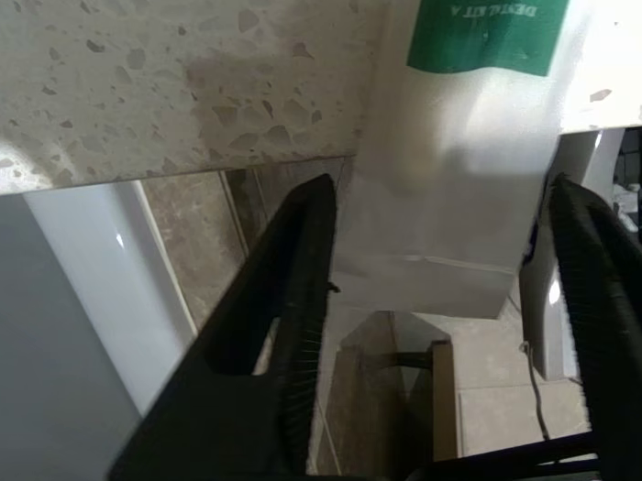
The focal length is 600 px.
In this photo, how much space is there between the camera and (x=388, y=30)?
0.103 metres

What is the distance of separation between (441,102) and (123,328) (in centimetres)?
42.7

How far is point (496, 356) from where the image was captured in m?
1.286

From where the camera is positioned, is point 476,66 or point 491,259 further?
point 491,259

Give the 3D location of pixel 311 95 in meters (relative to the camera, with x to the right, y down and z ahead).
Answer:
(-0.002, -0.028, 0.117)

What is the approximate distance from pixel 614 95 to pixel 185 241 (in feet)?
1.285

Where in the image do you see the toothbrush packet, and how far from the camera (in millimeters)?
(469, 120), 107 millimeters

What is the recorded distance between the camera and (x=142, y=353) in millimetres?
497

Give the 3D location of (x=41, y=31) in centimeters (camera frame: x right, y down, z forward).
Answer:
(-5.2, -4.0, 11.8)

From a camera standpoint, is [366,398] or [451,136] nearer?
[451,136]

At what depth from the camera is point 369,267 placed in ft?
0.436

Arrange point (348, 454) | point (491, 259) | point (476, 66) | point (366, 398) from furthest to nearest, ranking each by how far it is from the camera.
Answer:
point (366, 398), point (348, 454), point (491, 259), point (476, 66)

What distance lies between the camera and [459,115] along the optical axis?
10.6cm

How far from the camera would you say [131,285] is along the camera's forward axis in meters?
0.461

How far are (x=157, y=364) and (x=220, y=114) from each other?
0.415 meters

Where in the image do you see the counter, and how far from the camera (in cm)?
(84, 27), 11.6 cm

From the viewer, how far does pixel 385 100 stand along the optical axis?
11.0cm

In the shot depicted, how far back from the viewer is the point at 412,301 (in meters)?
0.135

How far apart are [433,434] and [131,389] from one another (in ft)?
2.780
